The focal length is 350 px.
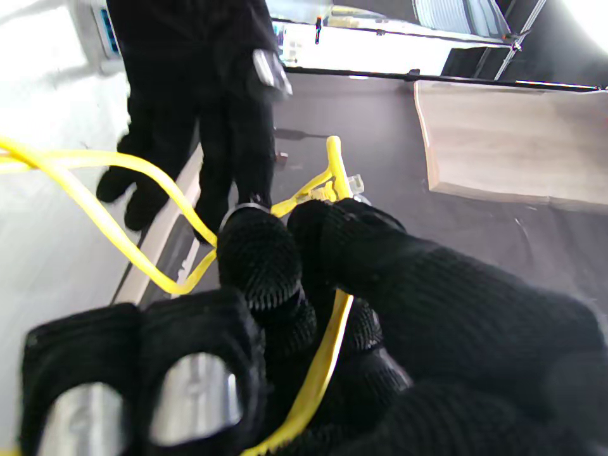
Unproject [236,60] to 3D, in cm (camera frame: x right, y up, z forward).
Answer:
(-3.5, 8.7, 17.9)

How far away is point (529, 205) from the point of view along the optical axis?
0.723 m

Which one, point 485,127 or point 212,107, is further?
point 485,127

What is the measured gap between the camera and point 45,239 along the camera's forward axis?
1.246ft

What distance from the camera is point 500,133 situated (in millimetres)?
879

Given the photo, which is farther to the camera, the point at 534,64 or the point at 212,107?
the point at 534,64

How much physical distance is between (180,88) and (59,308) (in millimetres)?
357

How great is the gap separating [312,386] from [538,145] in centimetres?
99.3

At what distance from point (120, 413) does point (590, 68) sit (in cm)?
371.8

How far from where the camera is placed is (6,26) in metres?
0.304

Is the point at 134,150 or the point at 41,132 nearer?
the point at 134,150

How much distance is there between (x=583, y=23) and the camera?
2.231m

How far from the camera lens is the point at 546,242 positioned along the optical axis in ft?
2.175

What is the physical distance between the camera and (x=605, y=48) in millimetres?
2098

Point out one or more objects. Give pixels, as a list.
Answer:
- cable (323, 361)

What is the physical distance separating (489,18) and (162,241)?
1.794 m

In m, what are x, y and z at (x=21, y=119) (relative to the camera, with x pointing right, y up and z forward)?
(-0.269, 0.103, 0.330)

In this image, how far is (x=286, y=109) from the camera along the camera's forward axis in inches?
36.37
